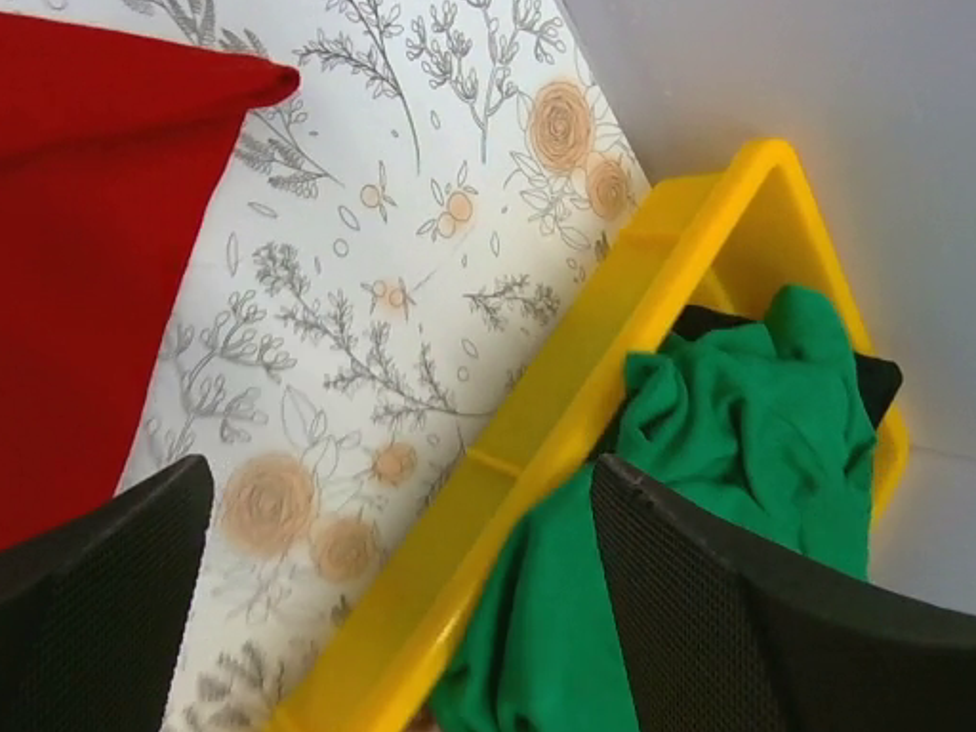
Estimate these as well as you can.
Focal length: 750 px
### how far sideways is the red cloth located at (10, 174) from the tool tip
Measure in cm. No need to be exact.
Best guess: 11 cm to the left.

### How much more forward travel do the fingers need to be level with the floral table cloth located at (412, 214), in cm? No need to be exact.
15 cm ahead.

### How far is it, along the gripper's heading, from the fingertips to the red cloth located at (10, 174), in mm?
Still 98 mm.

